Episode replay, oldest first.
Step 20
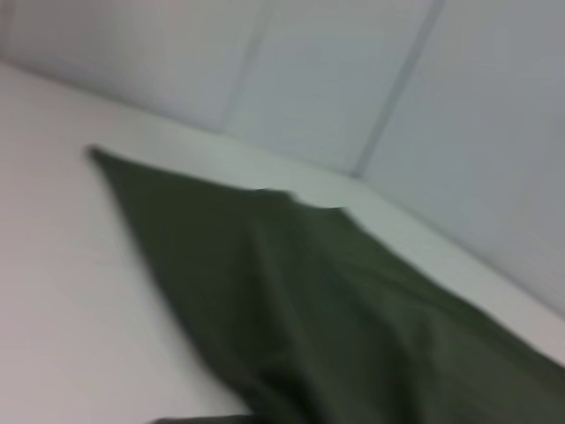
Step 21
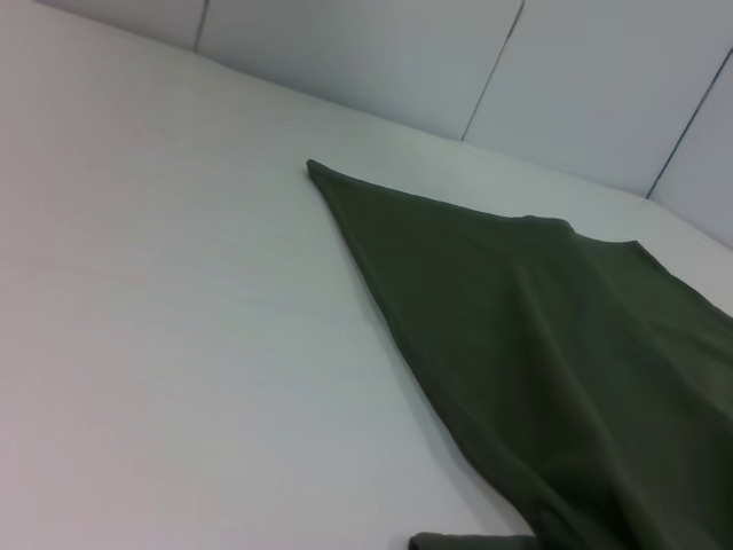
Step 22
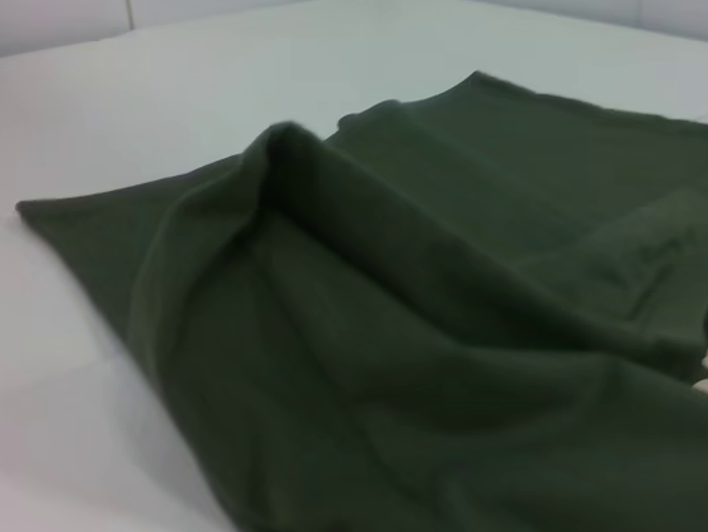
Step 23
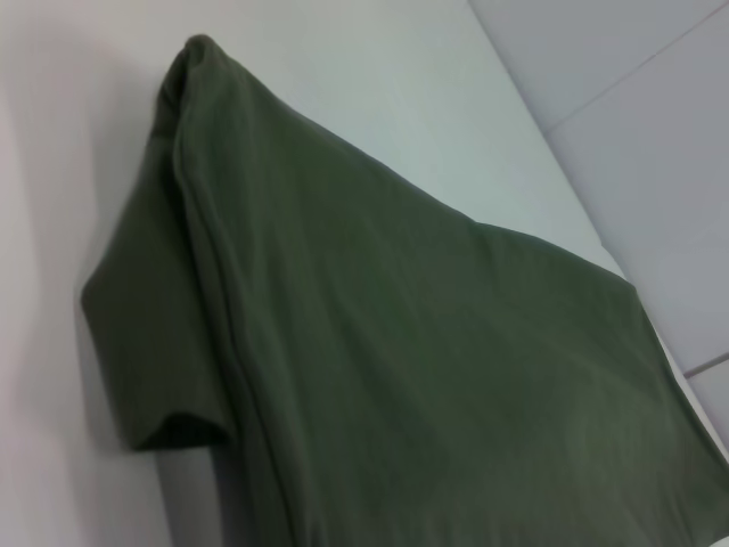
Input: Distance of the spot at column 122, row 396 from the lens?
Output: The spot at column 122, row 396 sits 18.9 cm from the camera.
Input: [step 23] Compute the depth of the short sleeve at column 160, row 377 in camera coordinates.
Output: The depth of the short sleeve at column 160, row 377 is 19.4 cm.
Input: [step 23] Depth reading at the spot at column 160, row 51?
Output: The picture puts the spot at column 160, row 51 at a depth of 29.2 cm.
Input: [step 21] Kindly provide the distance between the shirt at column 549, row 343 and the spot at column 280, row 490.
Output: From the shirt at column 549, row 343 to the spot at column 280, row 490 it is 25.2 cm.
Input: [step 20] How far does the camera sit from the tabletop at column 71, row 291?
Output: The tabletop at column 71, row 291 lies at roughly 34.1 cm from the camera.
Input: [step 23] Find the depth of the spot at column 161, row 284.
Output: Measured from the camera, the spot at column 161, row 284 is 20.9 cm away.
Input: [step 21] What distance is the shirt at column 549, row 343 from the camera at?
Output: The range from the camera to the shirt at column 549, row 343 is 45.2 cm.
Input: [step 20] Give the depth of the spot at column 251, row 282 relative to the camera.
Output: The picture puts the spot at column 251, row 282 at a depth of 46.3 cm.
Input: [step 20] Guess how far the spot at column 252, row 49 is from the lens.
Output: The distance between the camera and the spot at column 252, row 49 comes out to 100.1 cm.
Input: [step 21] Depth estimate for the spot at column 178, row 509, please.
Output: From where the picture was taken, the spot at column 178, row 509 is about 23.0 cm away.
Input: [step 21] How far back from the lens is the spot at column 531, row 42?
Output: The camera sees the spot at column 531, row 42 at a depth of 97.6 cm.
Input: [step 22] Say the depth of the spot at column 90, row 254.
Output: The spot at column 90, row 254 lies at roughly 43.4 cm from the camera.
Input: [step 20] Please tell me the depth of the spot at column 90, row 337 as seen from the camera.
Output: The spot at column 90, row 337 lies at roughly 30.6 cm from the camera.
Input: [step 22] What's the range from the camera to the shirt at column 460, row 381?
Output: The range from the camera to the shirt at column 460, row 381 is 30.5 cm.
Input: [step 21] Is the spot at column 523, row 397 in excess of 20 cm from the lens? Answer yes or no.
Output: Yes
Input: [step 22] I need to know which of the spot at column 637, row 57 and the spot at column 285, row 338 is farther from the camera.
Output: Between the spot at column 285, row 338 and the spot at column 637, row 57, the one that lies farther from the camera is the spot at column 637, row 57.
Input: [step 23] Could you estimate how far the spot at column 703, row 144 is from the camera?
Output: From the look of it, the spot at column 703, row 144 is 87.7 cm from the camera.
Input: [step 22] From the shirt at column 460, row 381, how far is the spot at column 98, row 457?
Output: The distance of the shirt at column 460, row 381 from the spot at column 98, row 457 is about 13.6 cm.
